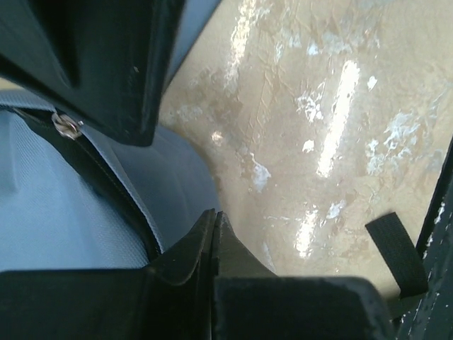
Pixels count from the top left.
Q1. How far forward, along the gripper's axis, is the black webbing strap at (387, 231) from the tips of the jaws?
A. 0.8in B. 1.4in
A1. B

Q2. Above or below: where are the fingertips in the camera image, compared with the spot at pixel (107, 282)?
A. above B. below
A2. A

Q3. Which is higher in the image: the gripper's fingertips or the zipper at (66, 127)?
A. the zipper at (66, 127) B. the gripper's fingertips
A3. A

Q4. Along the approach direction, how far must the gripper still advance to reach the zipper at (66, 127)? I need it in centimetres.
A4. 0.7cm

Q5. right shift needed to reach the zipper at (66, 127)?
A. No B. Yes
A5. A

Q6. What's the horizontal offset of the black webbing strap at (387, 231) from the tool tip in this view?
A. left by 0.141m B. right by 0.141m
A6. B

